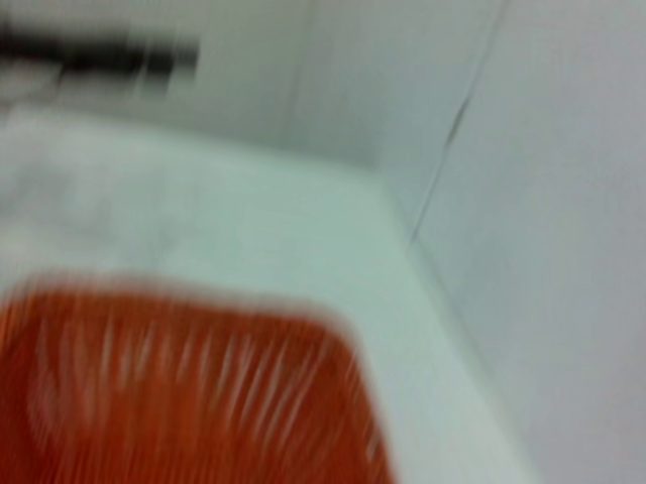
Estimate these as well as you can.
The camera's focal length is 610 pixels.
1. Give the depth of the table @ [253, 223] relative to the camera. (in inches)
29.4
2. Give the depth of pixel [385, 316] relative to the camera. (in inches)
24.9
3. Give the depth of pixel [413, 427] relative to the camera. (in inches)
19.3
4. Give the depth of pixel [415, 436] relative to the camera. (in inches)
19.0
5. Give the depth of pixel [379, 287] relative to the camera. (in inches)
26.9
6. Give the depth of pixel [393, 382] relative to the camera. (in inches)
21.1
